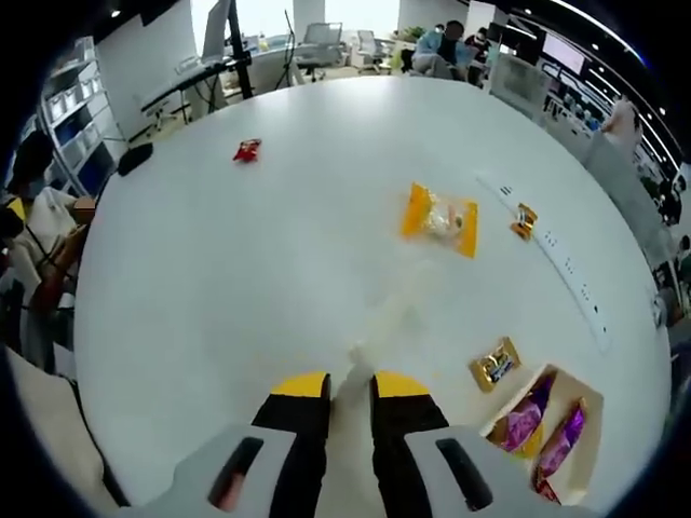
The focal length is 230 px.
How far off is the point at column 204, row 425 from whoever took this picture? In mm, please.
roughly 106mm

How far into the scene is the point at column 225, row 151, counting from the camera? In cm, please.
roughly 25cm

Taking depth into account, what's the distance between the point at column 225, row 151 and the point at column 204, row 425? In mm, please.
roughly 318mm

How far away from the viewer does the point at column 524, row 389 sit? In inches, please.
roughly 4in

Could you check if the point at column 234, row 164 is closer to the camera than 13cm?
nope

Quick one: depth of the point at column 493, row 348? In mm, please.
roughly 140mm

